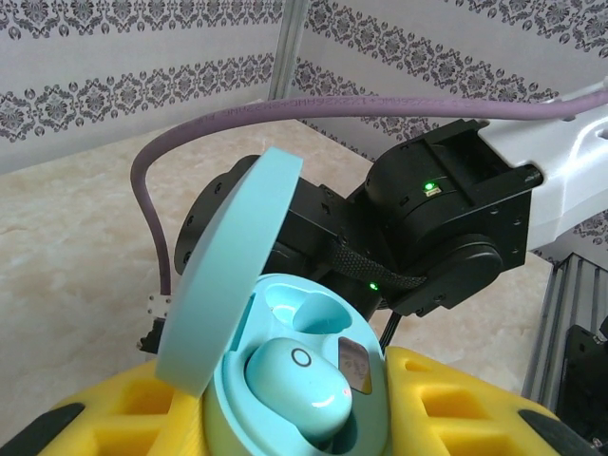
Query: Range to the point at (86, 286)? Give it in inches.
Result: Its depth is about 16.5 in.
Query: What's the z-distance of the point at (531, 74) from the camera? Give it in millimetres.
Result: Around 626 mm.
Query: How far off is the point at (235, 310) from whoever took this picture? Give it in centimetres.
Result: That's 6.2 cm.
